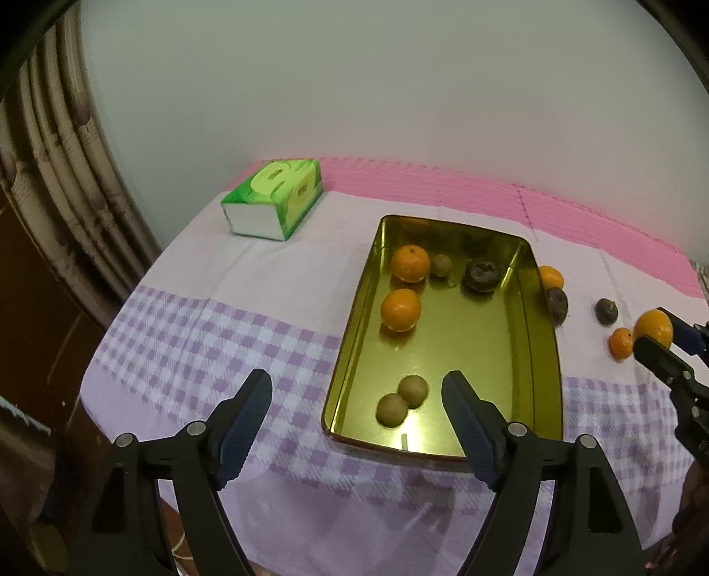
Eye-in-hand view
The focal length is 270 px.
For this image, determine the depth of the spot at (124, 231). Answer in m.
~0.779 m.
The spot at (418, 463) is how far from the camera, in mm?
~187 mm.
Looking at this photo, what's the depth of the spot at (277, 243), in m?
~0.364 m.
